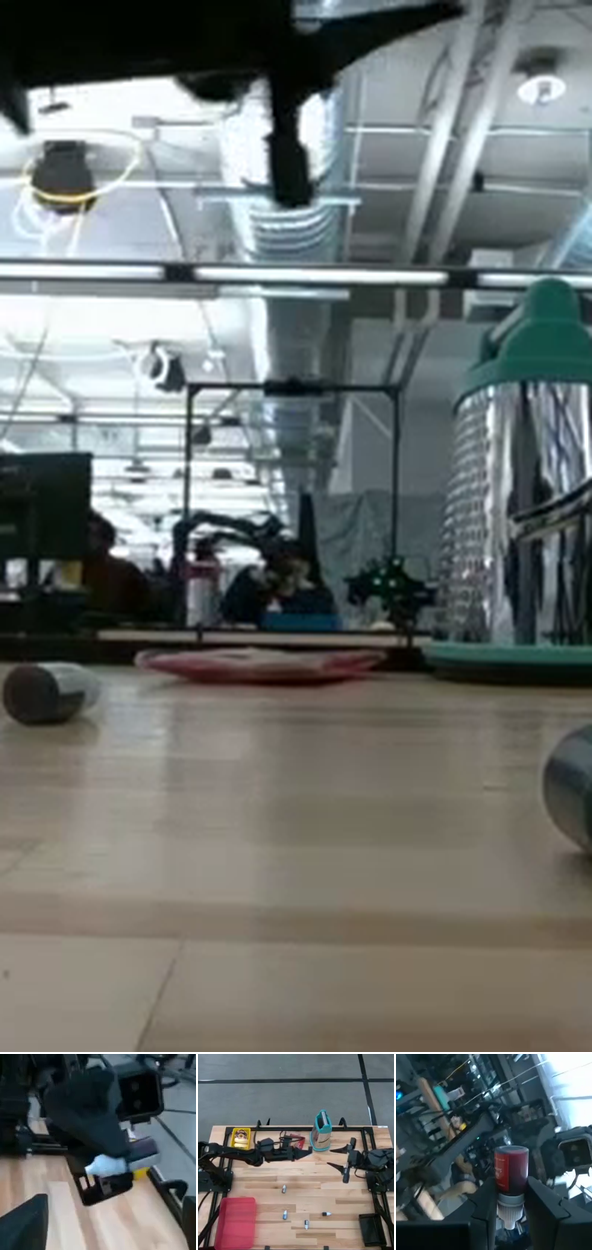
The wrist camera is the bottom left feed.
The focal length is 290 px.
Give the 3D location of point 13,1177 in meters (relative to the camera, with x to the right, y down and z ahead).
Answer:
(-0.193, 0.058, 0.650)

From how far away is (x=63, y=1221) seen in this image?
0.57 meters

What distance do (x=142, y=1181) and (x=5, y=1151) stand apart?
1.163ft

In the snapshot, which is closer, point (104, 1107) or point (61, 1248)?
point (104, 1107)

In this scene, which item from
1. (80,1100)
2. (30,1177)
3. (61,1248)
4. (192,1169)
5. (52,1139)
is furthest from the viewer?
(192,1169)

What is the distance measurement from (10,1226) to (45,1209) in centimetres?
2.0

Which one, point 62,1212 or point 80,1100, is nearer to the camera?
point 80,1100

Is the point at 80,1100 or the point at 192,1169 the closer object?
the point at 80,1100

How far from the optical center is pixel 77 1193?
25.82 inches

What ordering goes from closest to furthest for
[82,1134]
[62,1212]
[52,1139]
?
[82,1134] → [62,1212] → [52,1139]

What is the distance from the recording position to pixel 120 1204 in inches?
25.95

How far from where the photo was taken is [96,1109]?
22.0 centimetres

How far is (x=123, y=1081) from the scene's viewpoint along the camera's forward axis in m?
0.28

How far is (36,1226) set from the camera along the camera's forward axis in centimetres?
8.7

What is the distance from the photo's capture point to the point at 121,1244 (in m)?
0.56

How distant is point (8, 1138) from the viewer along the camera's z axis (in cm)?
70.6

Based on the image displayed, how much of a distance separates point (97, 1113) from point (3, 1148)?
0.53 metres

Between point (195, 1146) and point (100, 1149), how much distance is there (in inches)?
120.52

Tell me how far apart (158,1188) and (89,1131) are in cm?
56.5

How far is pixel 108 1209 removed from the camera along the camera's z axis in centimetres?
63.7

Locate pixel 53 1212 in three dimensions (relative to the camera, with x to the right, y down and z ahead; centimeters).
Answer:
(-9.2, 12.3, 58.9)

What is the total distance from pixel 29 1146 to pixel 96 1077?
0.54 meters

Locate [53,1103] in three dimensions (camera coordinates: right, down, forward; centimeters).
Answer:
(-3.4, -3.7, 22.1)
